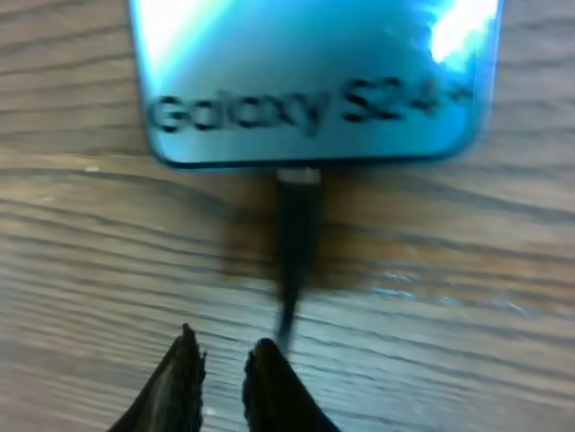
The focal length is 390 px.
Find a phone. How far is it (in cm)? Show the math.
Location: (290, 83)
Edges: (139, 84), (492, 84)
Size in the image = 492 - 139 = 353 px
Physical size ≈ 8.1 cm
Distance = focal length * physical size / size in the image = 390 * 8.1 / 353 = 8.9 cm
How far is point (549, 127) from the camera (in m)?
0.08
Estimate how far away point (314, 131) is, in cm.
8.8
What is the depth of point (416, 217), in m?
0.10
